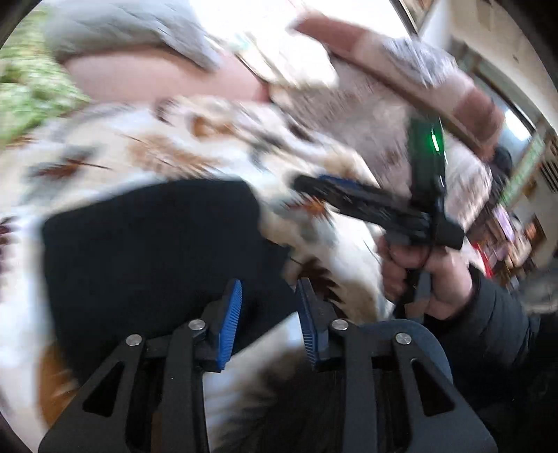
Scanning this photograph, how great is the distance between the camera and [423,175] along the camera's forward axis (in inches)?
5.35

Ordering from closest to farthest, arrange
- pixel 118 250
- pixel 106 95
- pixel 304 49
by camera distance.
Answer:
pixel 118 250, pixel 106 95, pixel 304 49

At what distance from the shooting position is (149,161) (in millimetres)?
278

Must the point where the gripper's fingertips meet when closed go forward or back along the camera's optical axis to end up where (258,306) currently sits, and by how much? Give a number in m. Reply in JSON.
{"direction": "forward", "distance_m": 0.054}

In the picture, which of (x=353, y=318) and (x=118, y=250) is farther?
(x=353, y=318)

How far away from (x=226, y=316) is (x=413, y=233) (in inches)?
5.87

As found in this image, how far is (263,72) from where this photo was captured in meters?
0.604

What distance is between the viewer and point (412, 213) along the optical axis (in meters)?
0.137

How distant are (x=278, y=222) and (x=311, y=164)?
0.739 ft

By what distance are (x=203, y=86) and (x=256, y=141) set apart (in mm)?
305

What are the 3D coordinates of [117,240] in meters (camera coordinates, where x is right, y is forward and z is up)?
(-0.130, 0.152, -0.011)

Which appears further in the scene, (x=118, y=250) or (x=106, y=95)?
(x=106, y=95)

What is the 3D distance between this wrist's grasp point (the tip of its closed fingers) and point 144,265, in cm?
10.2

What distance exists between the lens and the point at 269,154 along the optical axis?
42.9 cm

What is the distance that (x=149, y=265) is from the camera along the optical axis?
15.4 centimetres

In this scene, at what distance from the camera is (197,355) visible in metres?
0.062

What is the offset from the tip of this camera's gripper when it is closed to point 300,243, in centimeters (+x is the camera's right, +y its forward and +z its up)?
(4.3, 15.0, 1.4)

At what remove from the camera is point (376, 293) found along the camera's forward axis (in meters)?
0.274

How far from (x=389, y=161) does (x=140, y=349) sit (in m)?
0.610

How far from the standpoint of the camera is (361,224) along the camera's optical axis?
0.373 meters

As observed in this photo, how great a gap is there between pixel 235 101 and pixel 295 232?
0.544 meters

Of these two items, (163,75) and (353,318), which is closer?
(353,318)

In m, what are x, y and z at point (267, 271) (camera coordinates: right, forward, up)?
(-0.001, 0.211, -0.044)

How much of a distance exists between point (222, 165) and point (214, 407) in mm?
329

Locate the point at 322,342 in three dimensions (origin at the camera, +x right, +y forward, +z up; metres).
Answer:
(0.020, 0.069, -0.042)

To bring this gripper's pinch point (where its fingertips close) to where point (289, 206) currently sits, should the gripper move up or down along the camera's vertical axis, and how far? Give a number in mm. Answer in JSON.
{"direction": "up", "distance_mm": 67}

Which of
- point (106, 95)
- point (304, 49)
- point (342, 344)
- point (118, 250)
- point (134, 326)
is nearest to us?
point (342, 344)
